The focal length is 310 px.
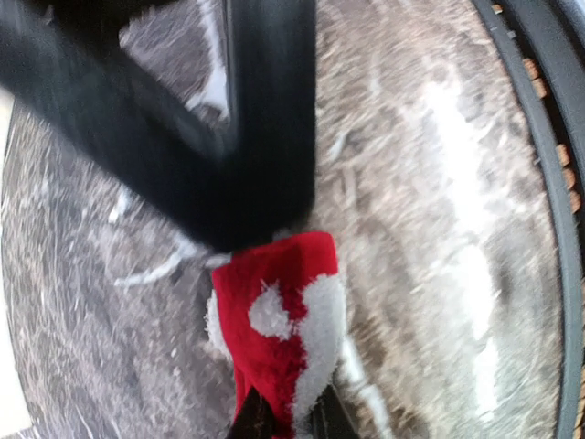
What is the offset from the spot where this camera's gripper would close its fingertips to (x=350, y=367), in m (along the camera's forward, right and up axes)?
(0.007, 0.020, 0.002)

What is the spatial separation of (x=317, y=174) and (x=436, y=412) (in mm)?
94

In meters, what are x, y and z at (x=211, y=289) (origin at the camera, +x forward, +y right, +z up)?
(0.115, -0.028, -0.026)

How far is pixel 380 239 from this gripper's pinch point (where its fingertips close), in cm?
5.5

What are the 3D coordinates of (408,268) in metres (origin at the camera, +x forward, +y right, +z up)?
(0.094, 0.039, -0.015)

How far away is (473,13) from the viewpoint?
91 mm

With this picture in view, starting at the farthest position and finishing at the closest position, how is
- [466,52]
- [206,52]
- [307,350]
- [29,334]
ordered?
1. [29,334]
2. [206,52]
3. [466,52]
4. [307,350]

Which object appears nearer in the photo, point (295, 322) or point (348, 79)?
point (295, 322)

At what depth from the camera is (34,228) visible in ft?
0.522

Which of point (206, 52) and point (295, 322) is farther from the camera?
point (206, 52)

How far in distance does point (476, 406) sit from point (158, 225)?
0.141m

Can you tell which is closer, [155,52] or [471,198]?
[471,198]

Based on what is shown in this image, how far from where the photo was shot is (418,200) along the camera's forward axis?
9.5cm

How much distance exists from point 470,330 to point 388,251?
0.039m

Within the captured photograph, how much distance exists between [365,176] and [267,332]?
0.194ft

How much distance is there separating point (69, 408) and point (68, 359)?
3.8 centimetres

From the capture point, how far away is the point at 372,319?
0.096 meters

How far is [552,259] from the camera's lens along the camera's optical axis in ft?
0.257

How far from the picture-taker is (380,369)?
94mm

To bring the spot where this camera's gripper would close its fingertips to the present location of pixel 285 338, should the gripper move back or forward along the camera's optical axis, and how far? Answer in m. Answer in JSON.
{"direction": "back", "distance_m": 0.019}

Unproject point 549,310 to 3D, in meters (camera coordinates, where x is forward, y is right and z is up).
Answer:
(0.077, 0.090, -0.030)

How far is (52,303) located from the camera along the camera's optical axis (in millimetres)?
148

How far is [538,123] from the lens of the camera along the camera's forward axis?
82mm

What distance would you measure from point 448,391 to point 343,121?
0.330 ft

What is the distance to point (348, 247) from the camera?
0.330 ft

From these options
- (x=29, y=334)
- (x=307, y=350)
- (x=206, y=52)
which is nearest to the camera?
(x=307, y=350)

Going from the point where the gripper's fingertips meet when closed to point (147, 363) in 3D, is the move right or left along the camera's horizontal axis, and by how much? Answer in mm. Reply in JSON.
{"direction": "left", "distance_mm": 64}
